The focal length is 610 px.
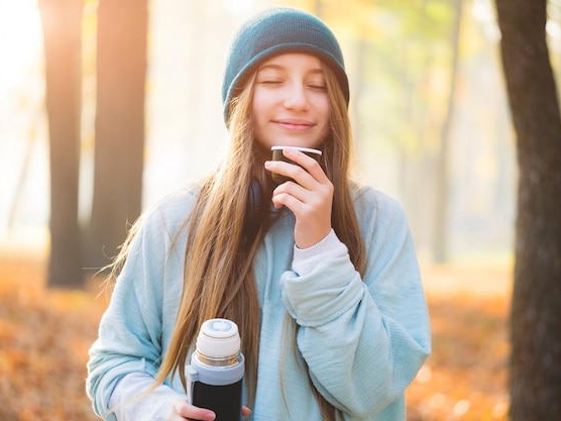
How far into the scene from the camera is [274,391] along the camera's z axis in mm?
1830

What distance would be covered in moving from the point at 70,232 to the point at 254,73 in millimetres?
7094

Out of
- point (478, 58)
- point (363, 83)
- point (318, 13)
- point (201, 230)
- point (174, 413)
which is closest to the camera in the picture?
point (174, 413)

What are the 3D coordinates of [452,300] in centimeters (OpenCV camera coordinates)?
(303, 158, 1072)

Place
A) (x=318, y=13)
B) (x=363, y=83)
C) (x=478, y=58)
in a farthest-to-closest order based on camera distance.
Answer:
(x=478, y=58)
(x=363, y=83)
(x=318, y=13)

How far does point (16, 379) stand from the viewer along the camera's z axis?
16.9 feet

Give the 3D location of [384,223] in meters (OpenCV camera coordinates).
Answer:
(0.36, 0.04, 2.09)

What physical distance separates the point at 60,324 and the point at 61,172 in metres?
2.58

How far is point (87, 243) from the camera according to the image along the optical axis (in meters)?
8.84

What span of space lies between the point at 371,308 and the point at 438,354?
20.1ft

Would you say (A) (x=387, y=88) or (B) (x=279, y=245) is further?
(A) (x=387, y=88)

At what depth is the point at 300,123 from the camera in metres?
2.04

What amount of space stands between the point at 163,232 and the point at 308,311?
0.63 m

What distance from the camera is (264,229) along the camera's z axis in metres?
2.05

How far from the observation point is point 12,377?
5.18m

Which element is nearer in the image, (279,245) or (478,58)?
(279,245)

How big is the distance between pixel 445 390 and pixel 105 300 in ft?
14.3

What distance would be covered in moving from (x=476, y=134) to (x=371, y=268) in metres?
46.7

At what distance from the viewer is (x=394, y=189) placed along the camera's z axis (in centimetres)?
4390

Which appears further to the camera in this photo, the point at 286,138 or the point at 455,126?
the point at 455,126

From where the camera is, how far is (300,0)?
13.2 meters

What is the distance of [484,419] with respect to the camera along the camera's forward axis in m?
5.38

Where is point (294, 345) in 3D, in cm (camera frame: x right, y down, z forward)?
(4, 41, 184)
